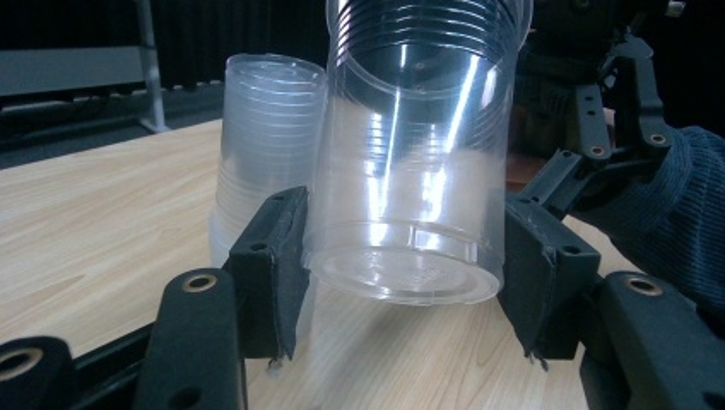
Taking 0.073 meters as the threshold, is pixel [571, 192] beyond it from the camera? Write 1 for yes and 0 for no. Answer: 1
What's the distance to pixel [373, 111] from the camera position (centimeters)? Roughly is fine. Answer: Around 8 centimeters.
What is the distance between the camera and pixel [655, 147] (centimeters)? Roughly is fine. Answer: 14 centimeters or so.
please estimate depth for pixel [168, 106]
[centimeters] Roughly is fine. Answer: 206 centimeters, roughly.
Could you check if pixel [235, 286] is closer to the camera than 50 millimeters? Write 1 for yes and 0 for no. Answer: 0
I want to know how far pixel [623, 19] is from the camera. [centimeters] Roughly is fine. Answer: Roughly 16 centimeters.
